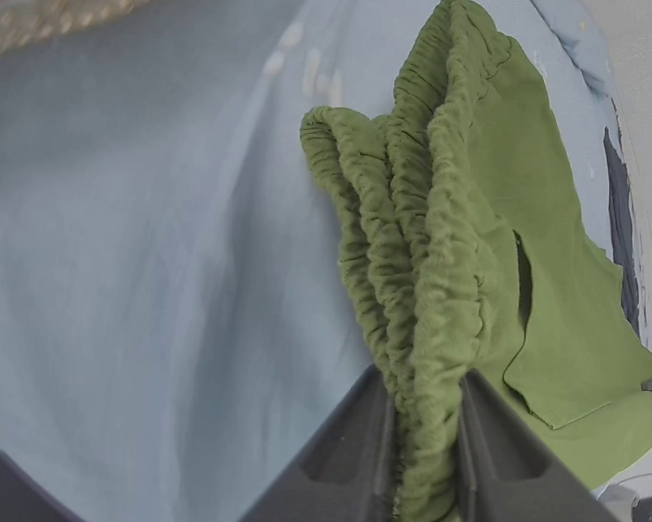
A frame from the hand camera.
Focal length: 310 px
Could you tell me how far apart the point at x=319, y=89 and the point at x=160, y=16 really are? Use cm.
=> approx. 7.9 cm
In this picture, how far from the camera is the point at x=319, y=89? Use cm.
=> approx. 14.0 cm
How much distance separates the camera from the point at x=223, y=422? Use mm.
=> approx. 112 mm
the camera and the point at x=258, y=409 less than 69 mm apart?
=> no
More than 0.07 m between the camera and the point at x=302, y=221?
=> yes
